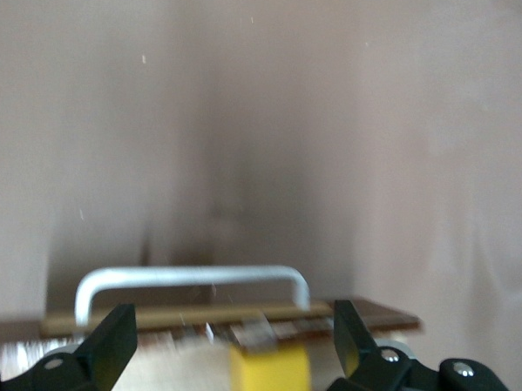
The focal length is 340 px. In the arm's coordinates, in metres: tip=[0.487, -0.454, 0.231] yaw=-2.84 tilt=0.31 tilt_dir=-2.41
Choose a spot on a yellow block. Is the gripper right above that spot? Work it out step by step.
Yellow block: at (269, 368)
Spot straight below the gripper: (192, 248)
Gap right in the image: about 0.039 m
Gap up in the image: about -0.067 m
Image right, in the arm's axes = (cos(yaw), sin(yaw)) = (cos(-2.84), sin(-2.84)) = (-0.955, -0.297)
Image up, in the arm's axes = (-sin(yaw), cos(yaw)) = (0.297, -0.955)
Move = gap right * image right + gap up * image up = 0.039 * (-0.955, -0.297) + (-0.067) * (0.297, -0.955) = (-0.057, 0.052) m
New position = tip + move = (0.487, -0.454) + (-0.057, 0.052) = (0.430, -0.402) m
Length of the move = sqrt((-0.057)^2 + 0.052^2) = 0.077 m
Lined up (within 0.02 m)? 0.077 >= 0.02, so no
